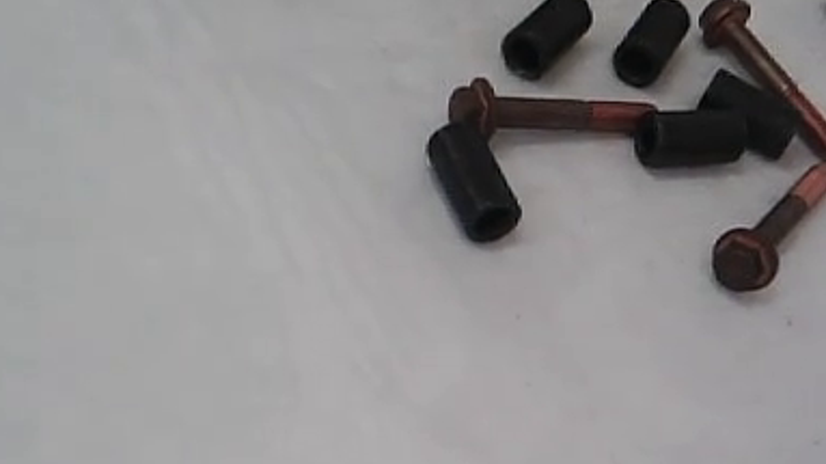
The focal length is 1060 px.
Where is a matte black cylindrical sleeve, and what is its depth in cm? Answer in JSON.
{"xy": [464, 165], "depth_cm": 31.7}
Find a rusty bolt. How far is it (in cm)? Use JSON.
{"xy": [727, 14], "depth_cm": 39.6}
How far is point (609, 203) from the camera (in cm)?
35.3
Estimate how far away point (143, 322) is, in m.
0.280
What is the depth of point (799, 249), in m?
0.363
